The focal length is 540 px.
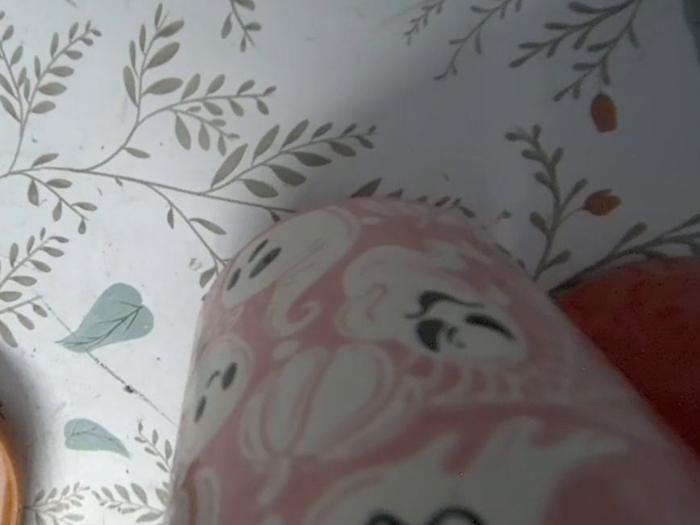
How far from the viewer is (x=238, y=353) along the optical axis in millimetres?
94

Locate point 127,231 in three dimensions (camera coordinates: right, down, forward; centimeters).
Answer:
(-6.8, -0.9, 15.6)

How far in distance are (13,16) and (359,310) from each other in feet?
0.434

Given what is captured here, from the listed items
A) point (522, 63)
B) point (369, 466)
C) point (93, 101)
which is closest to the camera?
point (369, 466)

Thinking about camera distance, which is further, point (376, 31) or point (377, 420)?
point (376, 31)

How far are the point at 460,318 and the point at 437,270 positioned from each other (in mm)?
15

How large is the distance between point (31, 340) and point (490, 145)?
150mm

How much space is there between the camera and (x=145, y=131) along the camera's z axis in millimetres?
153

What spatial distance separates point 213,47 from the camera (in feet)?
0.502

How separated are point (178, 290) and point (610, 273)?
0.408 feet

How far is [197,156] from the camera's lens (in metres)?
0.157

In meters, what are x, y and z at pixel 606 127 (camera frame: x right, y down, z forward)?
(0.066, -0.035, 0.181)

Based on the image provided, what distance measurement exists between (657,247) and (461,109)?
67mm

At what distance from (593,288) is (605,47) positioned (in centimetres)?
6.2

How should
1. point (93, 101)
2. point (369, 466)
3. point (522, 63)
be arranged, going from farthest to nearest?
point (522, 63) > point (93, 101) > point (369, 466)

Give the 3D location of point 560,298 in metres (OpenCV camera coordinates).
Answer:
(0.056, 0.010, 0.185)

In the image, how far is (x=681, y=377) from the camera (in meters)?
0.134

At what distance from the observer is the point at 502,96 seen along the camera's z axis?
0.568 feet

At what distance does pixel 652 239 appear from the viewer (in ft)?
0.622

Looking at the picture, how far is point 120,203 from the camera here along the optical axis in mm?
154

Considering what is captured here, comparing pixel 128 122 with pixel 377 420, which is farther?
pixel 128 122

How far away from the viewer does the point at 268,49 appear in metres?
0.156
